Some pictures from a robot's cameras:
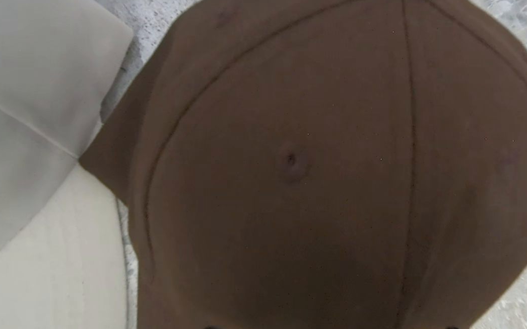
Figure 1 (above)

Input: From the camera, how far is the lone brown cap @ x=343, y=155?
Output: roughly 3.2 inches
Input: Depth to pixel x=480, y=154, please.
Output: roughly 3.0 inches
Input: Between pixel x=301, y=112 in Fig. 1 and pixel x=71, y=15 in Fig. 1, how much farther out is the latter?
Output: roughly 2.6 inches
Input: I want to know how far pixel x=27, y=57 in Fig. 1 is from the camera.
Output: roughly 5.3 inches
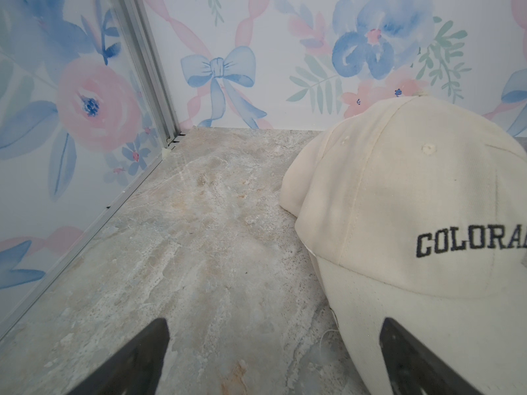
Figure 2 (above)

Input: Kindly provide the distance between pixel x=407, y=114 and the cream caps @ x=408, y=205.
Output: roughly 2.5 inches
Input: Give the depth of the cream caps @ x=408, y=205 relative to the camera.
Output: roughly 5.5 inches
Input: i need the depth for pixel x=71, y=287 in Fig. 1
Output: roughly 6.4 inches
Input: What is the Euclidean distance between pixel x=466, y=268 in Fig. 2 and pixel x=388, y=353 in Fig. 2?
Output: roughly 3.6 inches
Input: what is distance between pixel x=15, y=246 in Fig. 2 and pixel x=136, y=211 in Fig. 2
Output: roughly 4.7 inches
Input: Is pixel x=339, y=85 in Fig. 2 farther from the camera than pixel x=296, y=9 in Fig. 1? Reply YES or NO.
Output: YES
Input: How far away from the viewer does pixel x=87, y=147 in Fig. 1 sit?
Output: roughly 6.6 inches
